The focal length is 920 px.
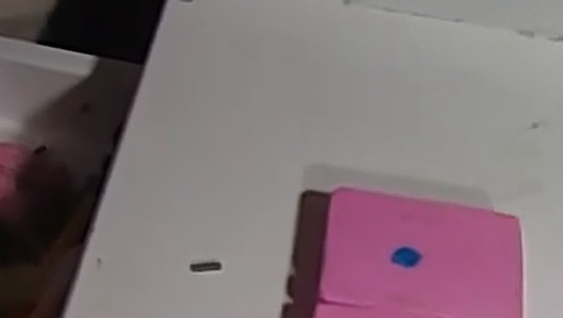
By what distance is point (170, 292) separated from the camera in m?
0.330

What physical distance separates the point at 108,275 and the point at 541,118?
185 mm

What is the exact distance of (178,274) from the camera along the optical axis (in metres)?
0.333

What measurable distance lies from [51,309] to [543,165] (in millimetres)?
218

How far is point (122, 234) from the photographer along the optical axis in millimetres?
337

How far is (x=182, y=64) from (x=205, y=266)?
9.3 centimetres

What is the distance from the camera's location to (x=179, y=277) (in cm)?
33.2

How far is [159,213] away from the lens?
343 mm

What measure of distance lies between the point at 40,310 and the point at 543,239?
214mm

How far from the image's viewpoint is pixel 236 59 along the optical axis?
386 millimetres

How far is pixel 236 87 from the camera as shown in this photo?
1.242ft

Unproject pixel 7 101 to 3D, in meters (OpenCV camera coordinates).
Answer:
(-0.137, -0.029, 0.458)

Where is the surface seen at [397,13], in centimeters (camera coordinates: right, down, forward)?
(5.1, -6.4, 40.5)

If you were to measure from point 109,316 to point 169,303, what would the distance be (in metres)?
0.021

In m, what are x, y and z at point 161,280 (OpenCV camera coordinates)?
(-0.043, 0.044, 0.332)

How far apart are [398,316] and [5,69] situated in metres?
0.232

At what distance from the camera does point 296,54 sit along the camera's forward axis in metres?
0.395

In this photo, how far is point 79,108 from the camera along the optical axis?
45.3 cm
